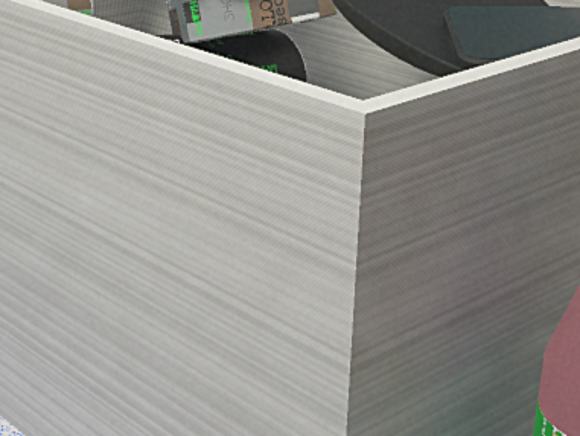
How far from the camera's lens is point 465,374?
1.110ft

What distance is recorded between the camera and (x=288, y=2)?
665 mm

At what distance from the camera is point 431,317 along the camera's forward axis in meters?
0.317

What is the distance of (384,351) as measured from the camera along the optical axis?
307 millimetres

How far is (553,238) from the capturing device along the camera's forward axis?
34.9 centimetres

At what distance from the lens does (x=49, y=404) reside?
1.385 ft

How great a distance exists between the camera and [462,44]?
0.547 metres

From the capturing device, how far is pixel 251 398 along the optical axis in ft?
1.088

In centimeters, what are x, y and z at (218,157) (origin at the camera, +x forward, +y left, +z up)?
(31.4, 1.9, 1.6)

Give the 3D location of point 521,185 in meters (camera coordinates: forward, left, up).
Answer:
(0.328, -0.063, 0.009)

